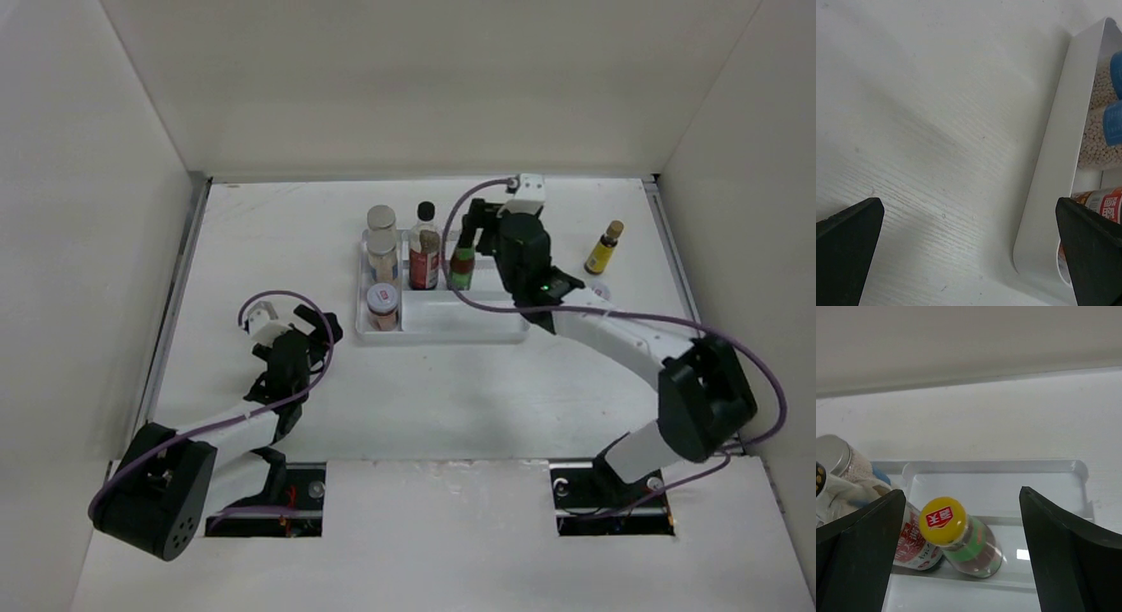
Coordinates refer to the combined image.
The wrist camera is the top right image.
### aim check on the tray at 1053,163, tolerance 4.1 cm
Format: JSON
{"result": false}

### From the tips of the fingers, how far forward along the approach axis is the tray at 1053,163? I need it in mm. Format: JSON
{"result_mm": 74}

